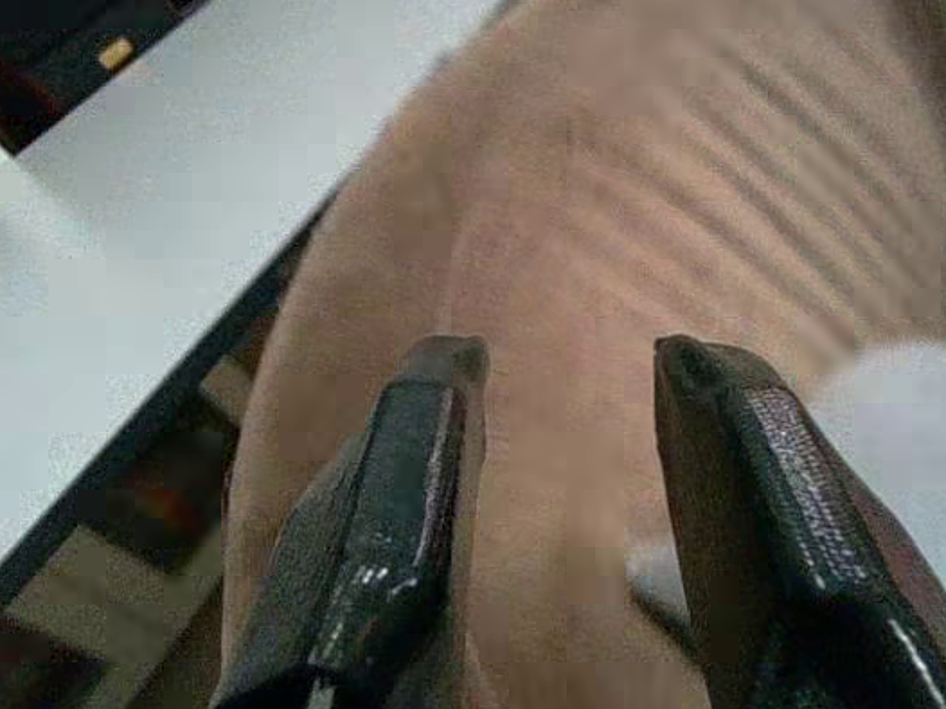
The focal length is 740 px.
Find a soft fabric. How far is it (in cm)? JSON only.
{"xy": [698, 139], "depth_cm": 39.8}
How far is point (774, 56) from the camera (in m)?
0.433
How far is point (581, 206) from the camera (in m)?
0.356
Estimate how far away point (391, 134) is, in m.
0.383
